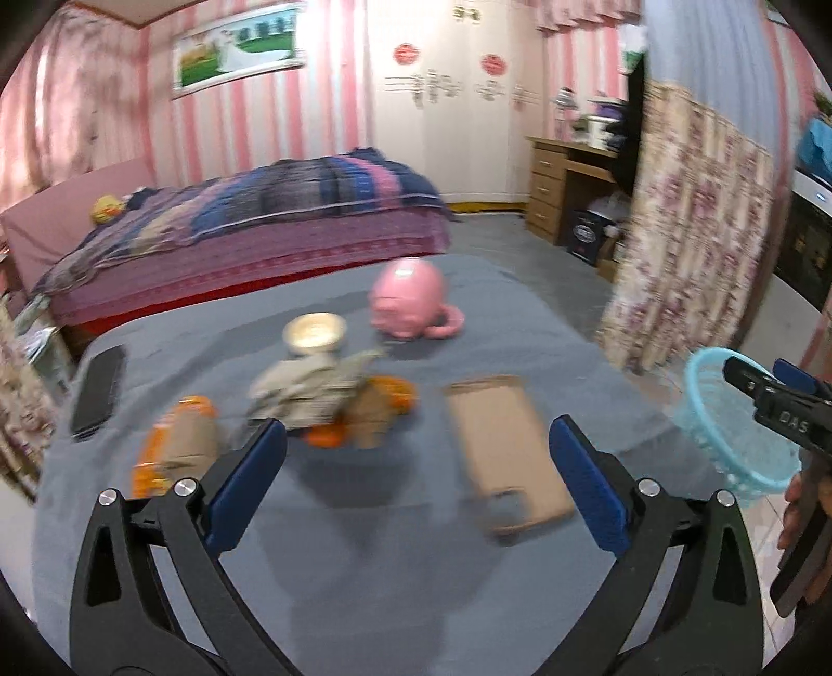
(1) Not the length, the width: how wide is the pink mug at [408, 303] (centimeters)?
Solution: 8.3 cm
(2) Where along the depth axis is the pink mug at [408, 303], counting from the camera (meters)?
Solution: 0.332 m
